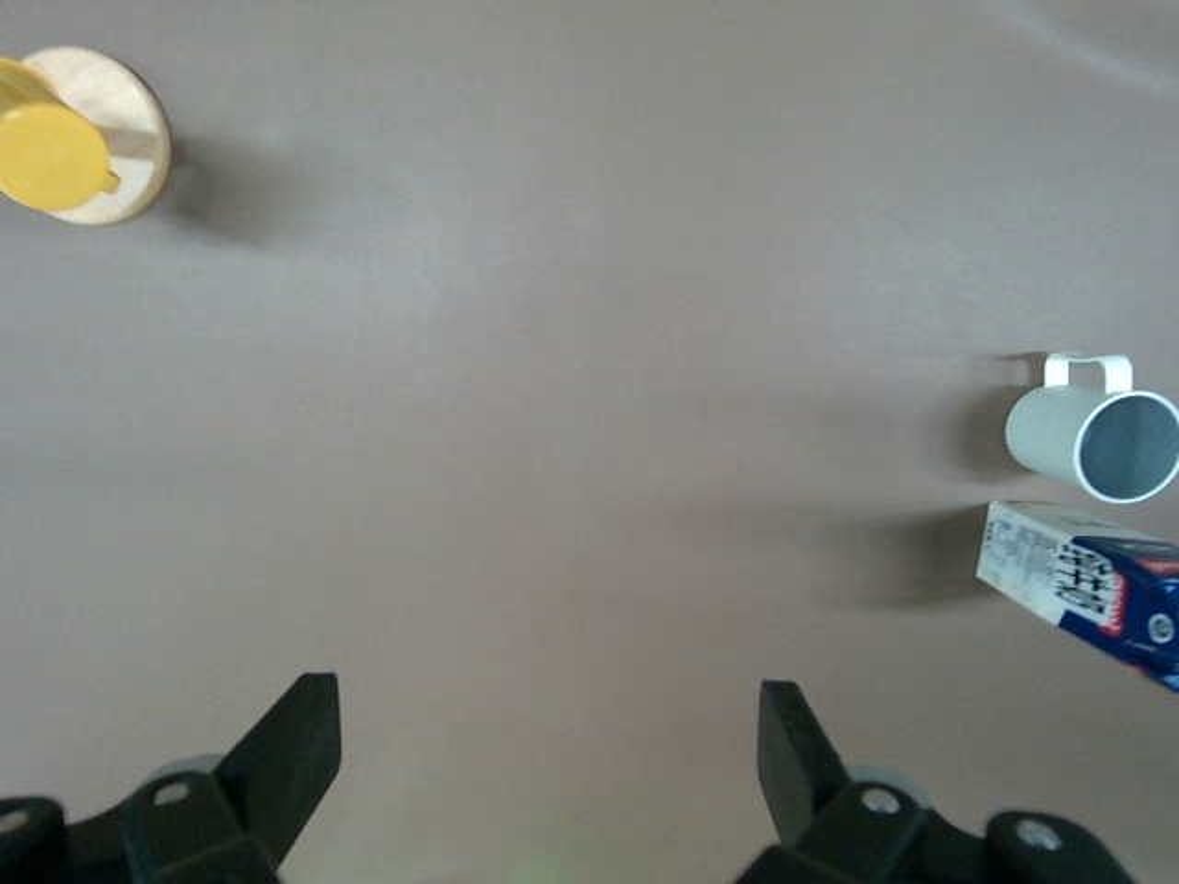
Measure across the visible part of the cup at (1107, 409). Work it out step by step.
Real span ≈ 9.6 cm
Opposite edges: (1075, 485), (1128, 363)
Span in pixels = sqrt((1128 - 1075)^2 + (485 - 363)^2) = 133 px
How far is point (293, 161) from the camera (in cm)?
57.3
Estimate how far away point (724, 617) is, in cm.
64.3
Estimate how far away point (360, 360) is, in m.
0.60
